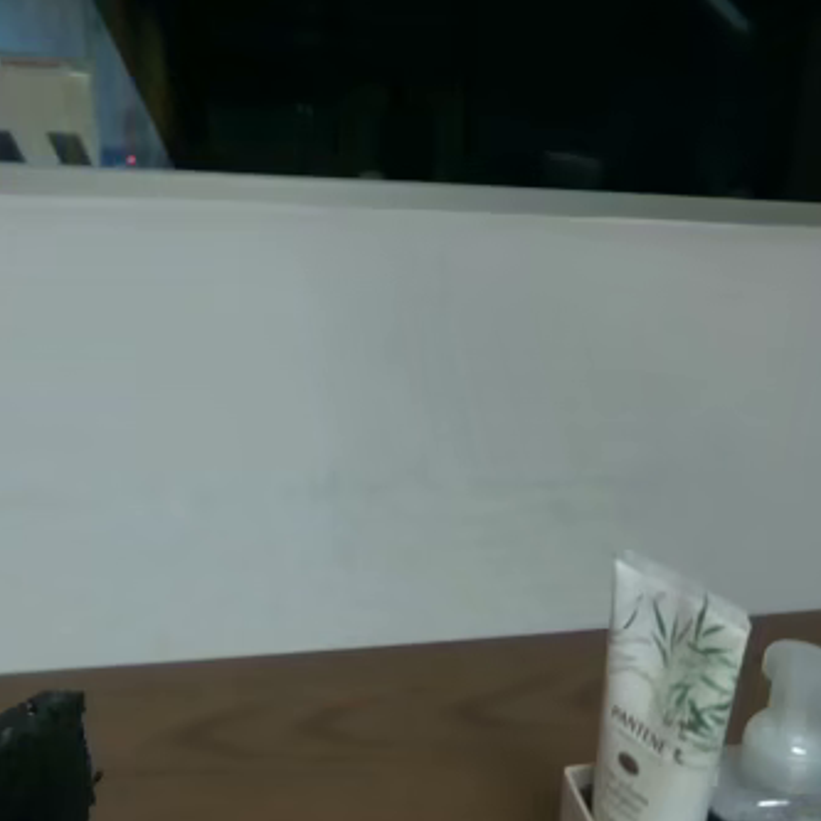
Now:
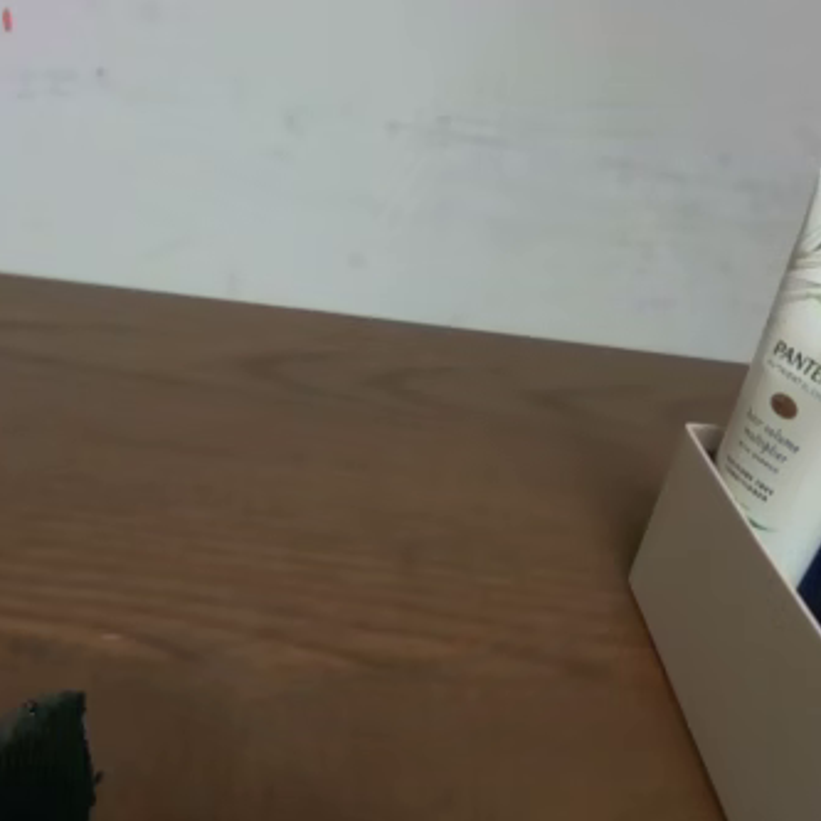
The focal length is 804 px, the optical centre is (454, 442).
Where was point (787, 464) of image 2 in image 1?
[642, 815]
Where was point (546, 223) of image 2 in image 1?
[438, 543]
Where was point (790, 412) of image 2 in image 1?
[634, 770]
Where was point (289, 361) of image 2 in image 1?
[220, 722]
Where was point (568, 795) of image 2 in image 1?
out of view
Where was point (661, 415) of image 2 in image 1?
[566, 706]
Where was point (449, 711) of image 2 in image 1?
out of view
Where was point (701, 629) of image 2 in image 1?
out of view
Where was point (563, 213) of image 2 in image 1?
[452, 533]
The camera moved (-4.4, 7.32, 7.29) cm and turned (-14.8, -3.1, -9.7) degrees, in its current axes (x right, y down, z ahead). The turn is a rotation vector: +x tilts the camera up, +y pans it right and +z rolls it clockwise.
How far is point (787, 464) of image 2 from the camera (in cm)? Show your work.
Same point in image 1: (642, 815)
Lens distortion: small
Without the rotation = (642, 815) rotated by (14.8, 3.1, 9.7) degrees = (626, 616)
Parallax in x = 626 - 787 = -161 px
Pixels from centre = 626 - 454 = 172 px
Depth = (focal length * move right - pixels from centre * move ahead) / parallax = (804 * (-4.4) - 172 * 7.29) / (-161) = (-3537.6 - 1253.88) / (-161) = -4791.48 / (-161) = 29.8 cm
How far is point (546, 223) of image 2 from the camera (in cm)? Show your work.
Same point in image 1: (438, 543)
Lens distortion: small
Without the rotation = (438, 543) rotated by (14.8, 3.1, 9.7) degrees = (482, 335)
Parallax in y = 335 - 223 = 112 px
Pixels from centre = 335 - 442 = -107 px
Depth = (focal length * move down - pixels from centre * move ahead) / parallax = (804 * 7.32 - (-107) * 7.29) / 112 = (5885.28 - (-780.03)) / 112 = 6665.31 / 112 = 59.5 cm
